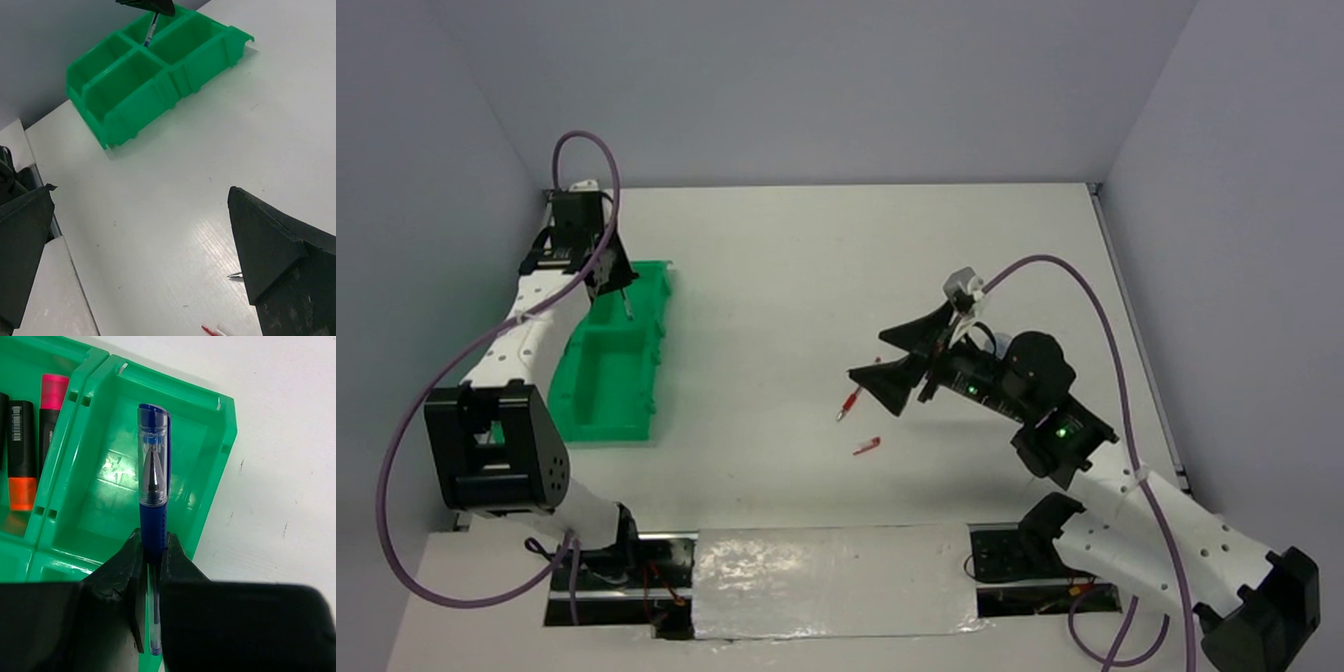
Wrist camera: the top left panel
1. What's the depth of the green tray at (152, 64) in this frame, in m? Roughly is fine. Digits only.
0.57
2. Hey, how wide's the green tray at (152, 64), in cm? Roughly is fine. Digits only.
33
